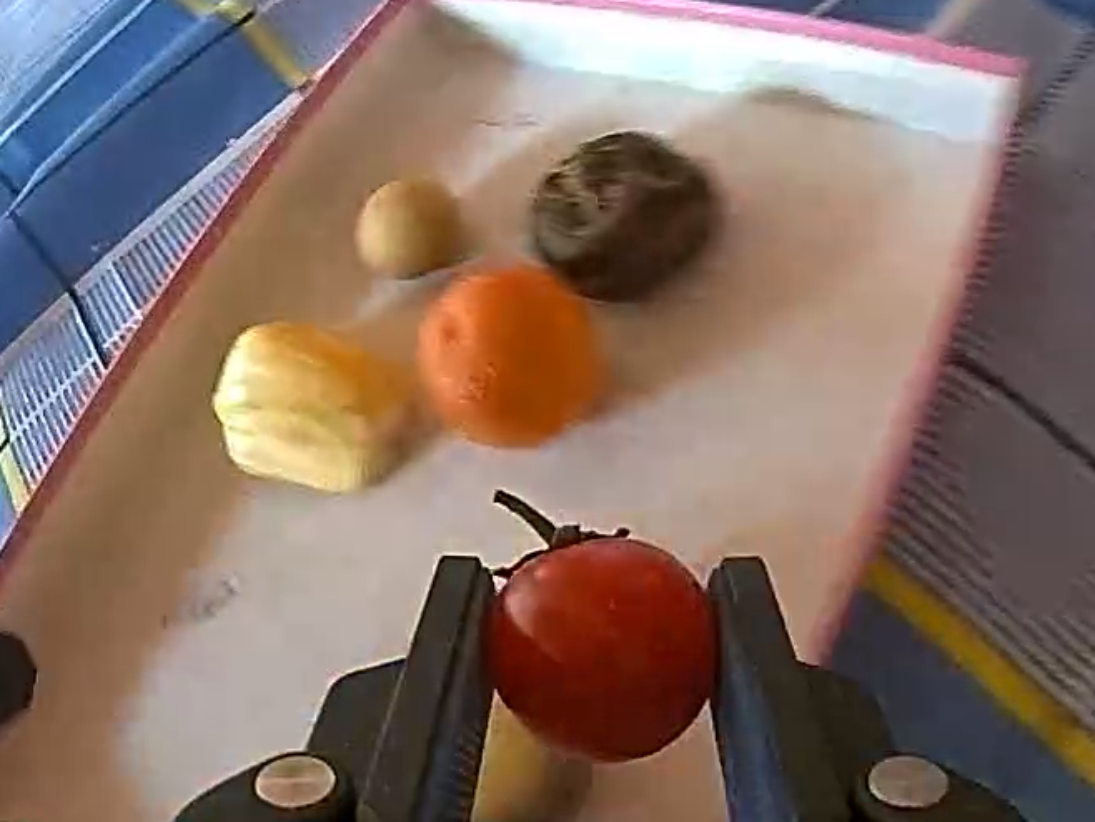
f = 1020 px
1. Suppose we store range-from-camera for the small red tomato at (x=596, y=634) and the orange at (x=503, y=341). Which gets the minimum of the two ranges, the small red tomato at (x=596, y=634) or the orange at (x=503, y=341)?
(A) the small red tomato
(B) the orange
(A)
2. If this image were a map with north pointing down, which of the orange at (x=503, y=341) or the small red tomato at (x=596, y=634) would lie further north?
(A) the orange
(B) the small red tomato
(B)
